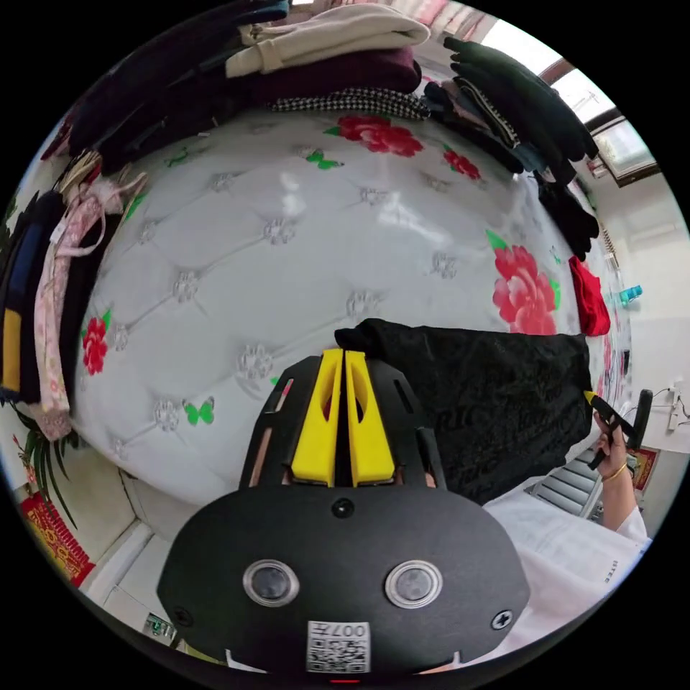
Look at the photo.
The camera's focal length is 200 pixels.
From where this photo was taken, how far away is the surface at column 492, row 210?
Approx. 233 mm.
Of the surface at column 466, row 205 and the surface at column 259, row 345, is the latter farther from the camera? Return a boolean.
False
From where this photo was taken, how far away is the surface at column 266, row 463?
Approx. 60 mm.
Estimate the distance from the camera to the surface at column 439, row 182.
Approx. 217 mm.
Say the depth of the surface at column 441, row 268.
Approx. 206 mm.
